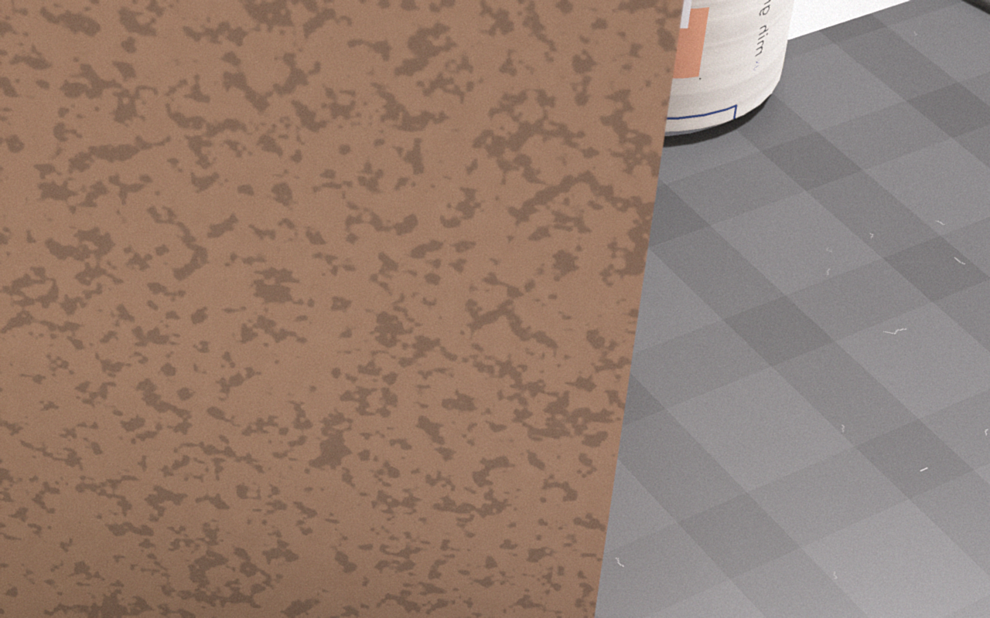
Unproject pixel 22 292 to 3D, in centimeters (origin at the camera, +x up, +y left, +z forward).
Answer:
(0.3, 8.1, 40.7)

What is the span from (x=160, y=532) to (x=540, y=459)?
74 mm

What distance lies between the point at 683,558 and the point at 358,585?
0.14 meters

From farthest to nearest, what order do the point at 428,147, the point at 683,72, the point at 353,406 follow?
the point at 683,72 → the point at 353,406 → the point at 428,147

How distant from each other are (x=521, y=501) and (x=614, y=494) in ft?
0.52

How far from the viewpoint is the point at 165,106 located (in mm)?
380

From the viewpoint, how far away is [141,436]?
16.81 inches

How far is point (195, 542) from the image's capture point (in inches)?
17.47

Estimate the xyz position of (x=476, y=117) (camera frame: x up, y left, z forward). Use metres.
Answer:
(0.030, 0.003, 0.377)

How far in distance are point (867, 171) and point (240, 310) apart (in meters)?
0.33

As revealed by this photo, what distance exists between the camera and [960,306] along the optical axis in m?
0.65

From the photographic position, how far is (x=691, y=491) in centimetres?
58.8

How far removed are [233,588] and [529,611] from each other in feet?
0.18

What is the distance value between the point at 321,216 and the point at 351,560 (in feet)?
0.27

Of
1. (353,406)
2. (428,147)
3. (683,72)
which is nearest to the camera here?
(428,147)

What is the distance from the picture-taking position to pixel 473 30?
366 mm

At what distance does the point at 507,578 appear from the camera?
0.44 m

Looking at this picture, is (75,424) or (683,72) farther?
(683,72)

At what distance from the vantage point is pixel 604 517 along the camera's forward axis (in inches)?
17.01

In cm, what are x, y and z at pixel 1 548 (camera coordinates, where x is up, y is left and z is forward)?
(-4.5, 9.3, 44.8)

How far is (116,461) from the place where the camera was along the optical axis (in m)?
0.43
